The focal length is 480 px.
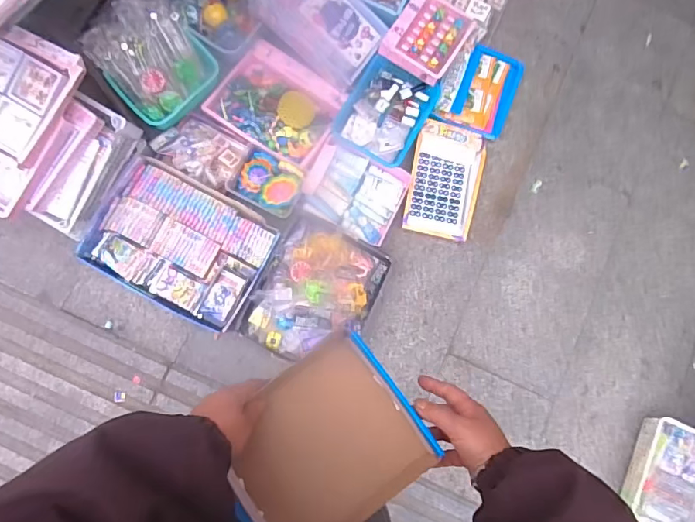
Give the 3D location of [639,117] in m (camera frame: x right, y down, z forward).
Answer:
(0.802, -0.394, 1.319)

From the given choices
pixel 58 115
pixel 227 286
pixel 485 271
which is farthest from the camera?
pixel 485 271

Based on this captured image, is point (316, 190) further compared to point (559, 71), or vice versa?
point (559, 71)

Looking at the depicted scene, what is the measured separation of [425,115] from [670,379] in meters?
0.910

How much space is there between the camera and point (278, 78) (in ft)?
3.886

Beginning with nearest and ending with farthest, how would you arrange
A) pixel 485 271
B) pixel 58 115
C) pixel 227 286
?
1. pixel 58 115
2. pixel 227 286
3. pixel 485 271

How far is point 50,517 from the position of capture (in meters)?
0.317

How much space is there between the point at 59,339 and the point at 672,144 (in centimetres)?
164.2

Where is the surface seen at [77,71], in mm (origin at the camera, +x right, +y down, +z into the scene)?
(-509, -357, 908)

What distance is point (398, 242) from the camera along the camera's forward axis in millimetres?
1214

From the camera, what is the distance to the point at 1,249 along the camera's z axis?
1.129 m

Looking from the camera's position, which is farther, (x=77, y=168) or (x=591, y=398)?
(x=591, y=398)

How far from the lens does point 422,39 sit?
3.992 ft

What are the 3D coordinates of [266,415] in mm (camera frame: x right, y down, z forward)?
(-94, 179, 557)

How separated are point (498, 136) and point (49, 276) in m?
1.161

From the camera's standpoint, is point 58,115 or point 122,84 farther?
point 122,84

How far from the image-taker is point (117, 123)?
3.307 ft

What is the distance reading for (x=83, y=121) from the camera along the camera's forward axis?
3.234ft

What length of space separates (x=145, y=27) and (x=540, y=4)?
40.92 inches

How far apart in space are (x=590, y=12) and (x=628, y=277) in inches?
29.72

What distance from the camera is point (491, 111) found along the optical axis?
1.276 meters

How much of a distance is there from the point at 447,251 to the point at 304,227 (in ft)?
1.209

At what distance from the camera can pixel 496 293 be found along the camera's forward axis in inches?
48.27
